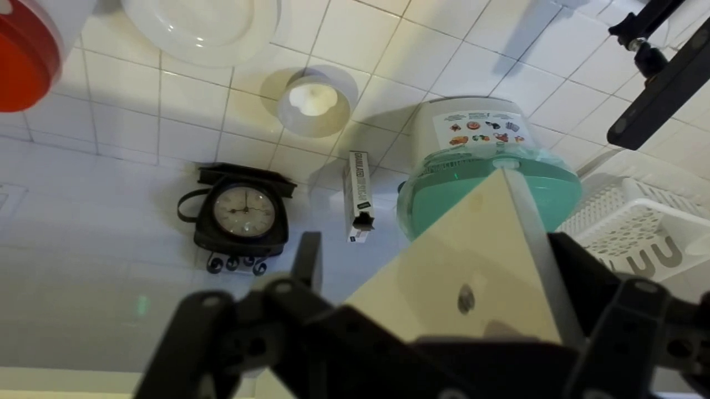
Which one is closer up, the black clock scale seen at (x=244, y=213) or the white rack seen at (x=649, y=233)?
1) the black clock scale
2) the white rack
1
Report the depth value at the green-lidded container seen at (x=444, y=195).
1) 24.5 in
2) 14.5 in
1
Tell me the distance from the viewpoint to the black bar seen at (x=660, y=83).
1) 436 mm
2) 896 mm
1
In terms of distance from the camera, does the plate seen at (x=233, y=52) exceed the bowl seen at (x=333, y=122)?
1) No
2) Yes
1
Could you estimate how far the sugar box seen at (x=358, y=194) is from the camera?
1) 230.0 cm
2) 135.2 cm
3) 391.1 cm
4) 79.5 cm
4
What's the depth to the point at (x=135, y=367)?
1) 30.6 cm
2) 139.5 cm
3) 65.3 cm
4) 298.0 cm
3
